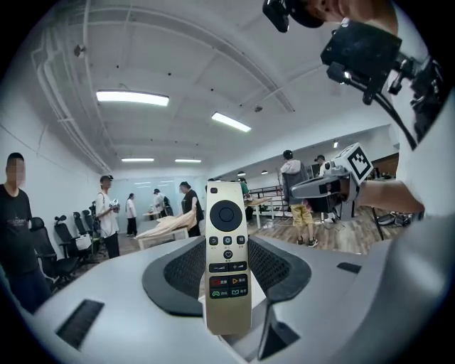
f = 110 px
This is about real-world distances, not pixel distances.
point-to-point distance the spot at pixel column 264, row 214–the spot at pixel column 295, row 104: 3.90 m
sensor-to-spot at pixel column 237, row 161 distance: 4.75 m
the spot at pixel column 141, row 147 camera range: 3.78 m
